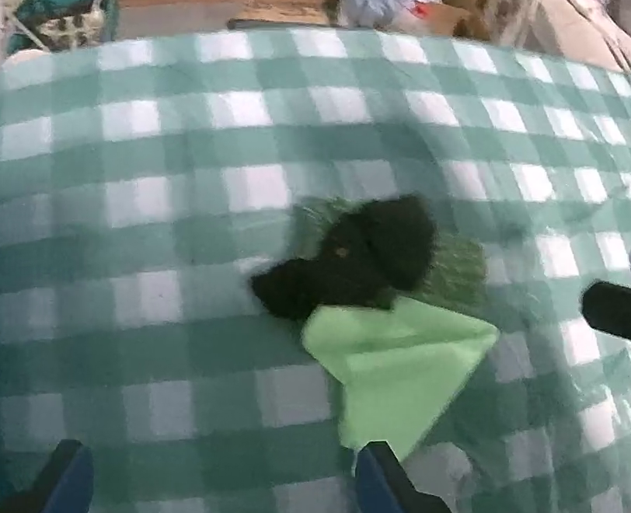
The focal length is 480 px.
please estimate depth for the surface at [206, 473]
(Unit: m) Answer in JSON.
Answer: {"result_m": 0.212}
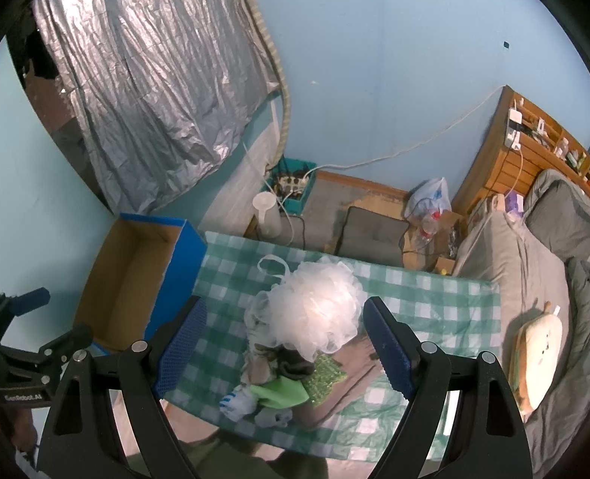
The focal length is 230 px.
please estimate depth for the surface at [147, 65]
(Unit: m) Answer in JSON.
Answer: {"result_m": 0.375}
